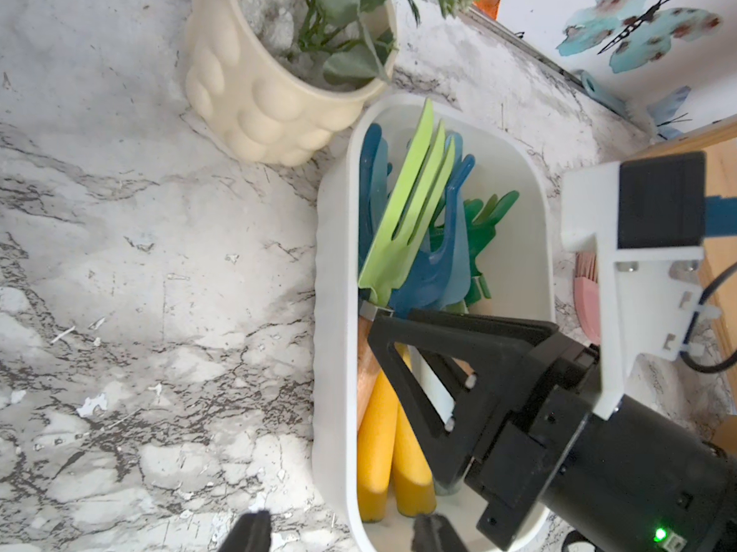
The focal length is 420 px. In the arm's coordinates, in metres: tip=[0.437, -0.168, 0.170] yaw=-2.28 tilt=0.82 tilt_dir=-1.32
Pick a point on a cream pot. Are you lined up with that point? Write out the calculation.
Cream pot: at (255, 90)
Going straight down, the gripper lands at: (189, 443)
Offset right in the picture ≈ 0.005 m
Offset up in the picture ≈ 0.153 m
Picture right, in the arm's axes = (cos(yaw), sin(yaw)) = (cos(-2.28), sin(-2.28)) = (-0.651, -0.759)
Picture up, in the arm's axes = (-sin(yaw), cos(yaw)) = (0.759, -0.651)
Move = offset right × picture right + offset up × picture up = 0.005 × (-0.651, -0.759) + 0.153 × (0.759, -0.651) = (0.113, -0.103) m
Target = tip + move = (0.437, -0.168) + (0.113, -0.103) = (0.550, -0.271) m
Distance to move = √(0.113² + (-0.103)²) = 0.153 m
Lined up (within 0.02 m)? 0.153 ≥ 0.02, so no
